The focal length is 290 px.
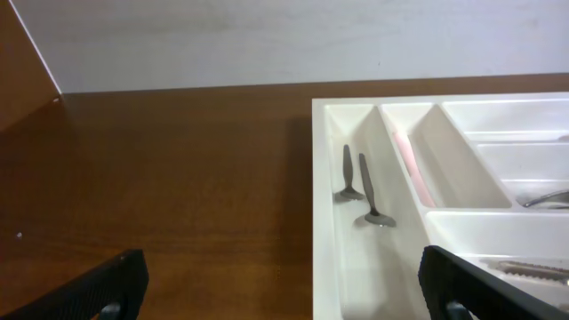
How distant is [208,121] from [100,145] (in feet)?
0.574

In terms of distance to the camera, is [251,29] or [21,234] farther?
[251,29]

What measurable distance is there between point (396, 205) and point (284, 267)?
5.08 inches

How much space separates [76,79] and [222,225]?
55.3cm

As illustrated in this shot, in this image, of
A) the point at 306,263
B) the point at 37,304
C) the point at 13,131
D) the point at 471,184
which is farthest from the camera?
the point at 13,131

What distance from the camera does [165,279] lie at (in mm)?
264

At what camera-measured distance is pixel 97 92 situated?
2.079ft

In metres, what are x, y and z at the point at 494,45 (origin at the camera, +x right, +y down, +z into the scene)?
(0.394, -0.217, 0.538)

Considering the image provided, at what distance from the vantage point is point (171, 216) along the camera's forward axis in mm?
327

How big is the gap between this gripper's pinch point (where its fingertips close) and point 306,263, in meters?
0.185

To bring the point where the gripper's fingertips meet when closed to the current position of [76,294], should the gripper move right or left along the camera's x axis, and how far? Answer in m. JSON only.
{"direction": "left", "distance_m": 0.047}

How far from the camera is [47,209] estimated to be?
350 mm

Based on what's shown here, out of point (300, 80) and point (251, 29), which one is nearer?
point (251, 29)

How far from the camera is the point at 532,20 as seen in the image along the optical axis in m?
0.510

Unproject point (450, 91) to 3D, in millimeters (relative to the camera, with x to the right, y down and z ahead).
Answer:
(304, -129, 529)

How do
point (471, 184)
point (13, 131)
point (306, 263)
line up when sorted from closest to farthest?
point (306, 263) → point (471, 184) → point (13, 131)

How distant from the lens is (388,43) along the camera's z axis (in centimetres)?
54.5

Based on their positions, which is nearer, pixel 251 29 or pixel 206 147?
pixel 206 147

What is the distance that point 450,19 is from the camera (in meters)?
0.515

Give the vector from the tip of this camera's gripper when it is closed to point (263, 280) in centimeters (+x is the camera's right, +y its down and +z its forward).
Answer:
(-1.9, 7.3, 16.2)

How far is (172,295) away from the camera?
0.252m

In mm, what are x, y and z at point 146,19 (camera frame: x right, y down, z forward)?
(-263, -267, 540)

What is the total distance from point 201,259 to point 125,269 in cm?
20.9

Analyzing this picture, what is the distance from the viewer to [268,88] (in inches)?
23.27

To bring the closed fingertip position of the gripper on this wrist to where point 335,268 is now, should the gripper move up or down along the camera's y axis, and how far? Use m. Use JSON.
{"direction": "down", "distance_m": 0.045}

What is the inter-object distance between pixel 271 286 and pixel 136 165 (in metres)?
0.275

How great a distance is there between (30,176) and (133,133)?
14.8cm
